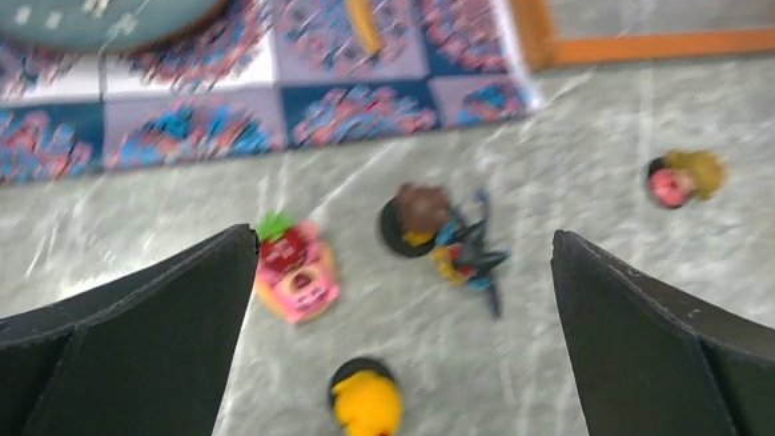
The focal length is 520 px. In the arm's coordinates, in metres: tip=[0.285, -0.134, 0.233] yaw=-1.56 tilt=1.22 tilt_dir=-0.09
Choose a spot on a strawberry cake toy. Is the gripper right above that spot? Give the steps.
Strawberry cake toy: at (294, 278)
Where the gripper would land: (333, 299)
Offset right in the picture ~ -0.025 m
Offset up in the picture ~ 0.012 m
Picture right, in the arm's axes = (cos(yaw), sin(yaw)) = (cos(-1.56), sin(-1.56)) = (0.011, -1.000)
Picture up, in the arm's axes = (-sin(yaw), cos(yaw)) = (1.000, 0.011)
Move = offset right * picture right + offset up * picture up = -0.025 * (0.011, -1.000) + 0.012 * (1.000, 0.011) = (0.012, 0.025) m
Goal = tip + move = (0.285, -0.134) + (0.012, 0.025) = (0.297, -0.109) m
Distance to move = sqrt(0.012**2 + 0.025**2) = 0.028 m
Lined up (within 0.02 m)? 0.028 >= 0.02, so no
